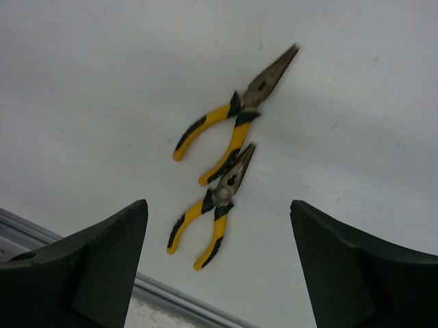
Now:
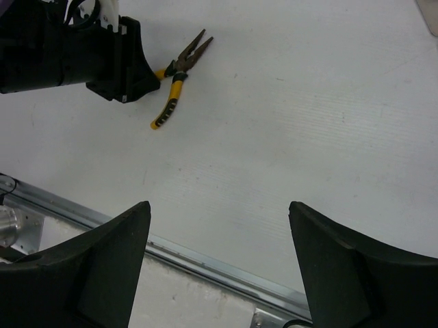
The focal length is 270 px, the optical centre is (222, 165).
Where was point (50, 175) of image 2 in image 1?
[31, 202]
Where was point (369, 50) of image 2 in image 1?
out of view
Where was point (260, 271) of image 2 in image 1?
out of view
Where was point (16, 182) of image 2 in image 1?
out of view
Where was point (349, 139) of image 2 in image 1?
out of view
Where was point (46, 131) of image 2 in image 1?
[17, 141]
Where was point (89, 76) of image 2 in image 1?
moved
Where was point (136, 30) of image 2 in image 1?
moved
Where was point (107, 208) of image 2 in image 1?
hidden
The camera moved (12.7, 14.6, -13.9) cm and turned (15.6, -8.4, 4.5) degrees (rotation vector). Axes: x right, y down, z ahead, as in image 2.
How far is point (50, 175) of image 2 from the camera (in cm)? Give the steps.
In image 1: (31, 202)
Lens distortion: small
Corrected for the turn = (31, 202) rotated by (-15.6, 8.4, -4.5) degrees = (79, 289)
Shift in y = 289 - 175 = 114 px
Pixels from centre = 289 - 165 = 124 px
Depth = (focal length * move down - pixels from centre * move ahead) / shift = (270 * 14.6 - 124 * (-13.9)) / 114 = (3942 - (-1723.6)) / 114 = 5665.6 / 114 = 49.7 cm
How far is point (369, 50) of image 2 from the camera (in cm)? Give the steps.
In image 1: out of view, so can't triangulate
Estimated depth: about 32.6 cm
